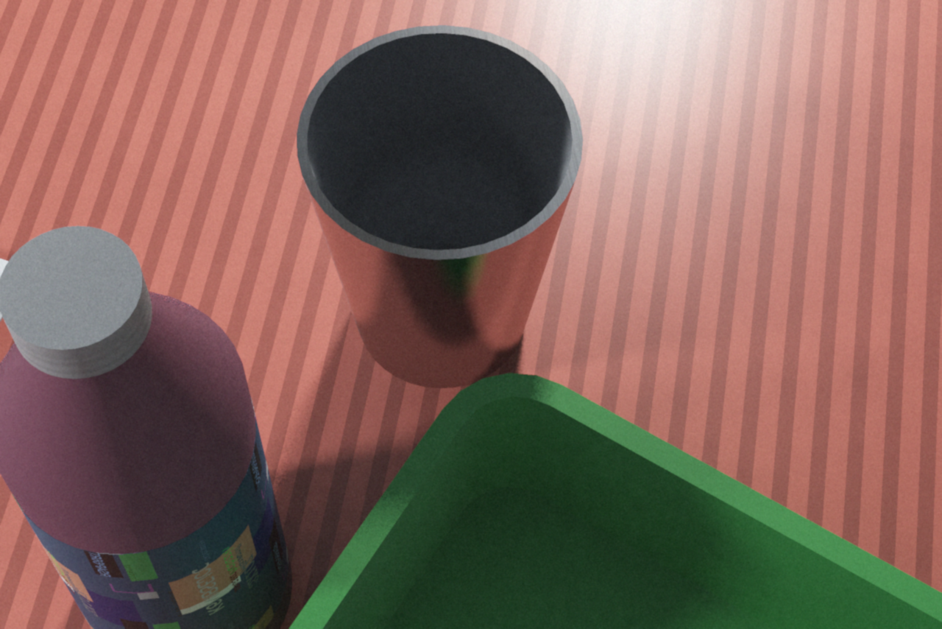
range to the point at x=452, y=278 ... 45.0 centimeters
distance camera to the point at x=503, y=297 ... 47.5 centimeters
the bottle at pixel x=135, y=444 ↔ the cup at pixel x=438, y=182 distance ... 19.3 centimeters
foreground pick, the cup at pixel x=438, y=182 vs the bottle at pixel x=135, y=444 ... the bottle
